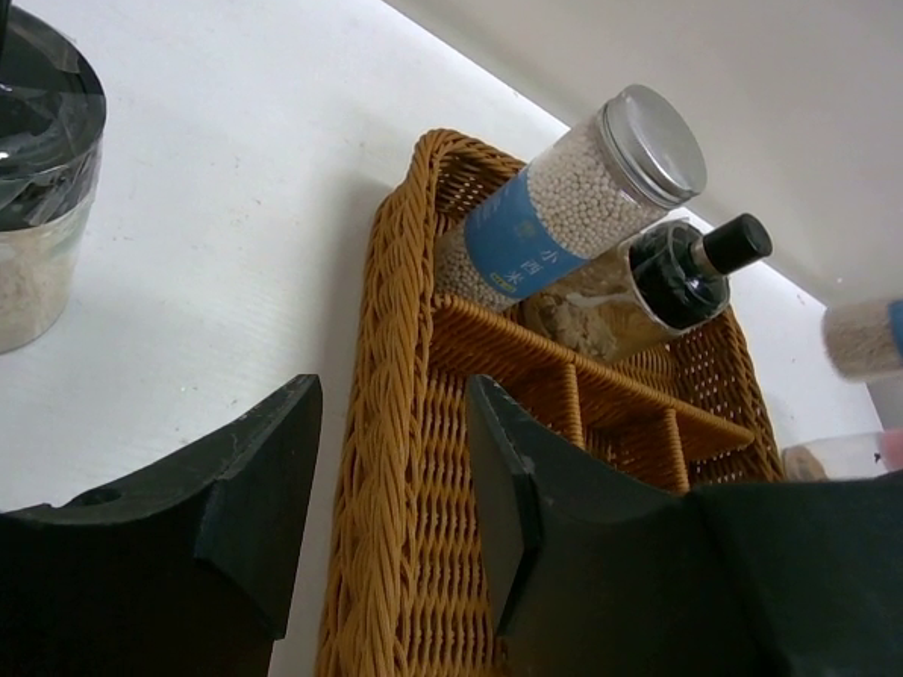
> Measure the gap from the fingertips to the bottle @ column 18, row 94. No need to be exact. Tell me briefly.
Close to 12 cm.
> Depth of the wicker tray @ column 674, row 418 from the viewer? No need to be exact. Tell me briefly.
35 cm from the camera.
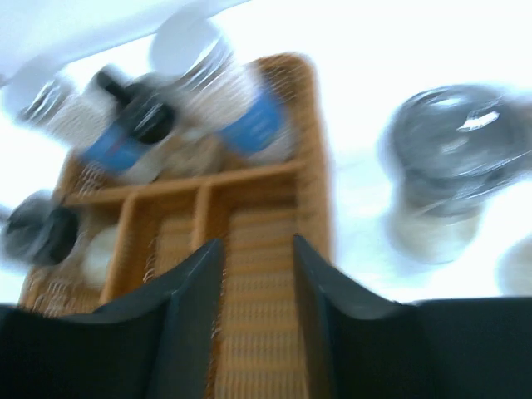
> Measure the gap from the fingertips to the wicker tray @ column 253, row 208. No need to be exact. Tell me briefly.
Close to 17 cm.
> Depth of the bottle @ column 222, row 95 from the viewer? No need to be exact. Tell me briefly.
22 cm from the camera.
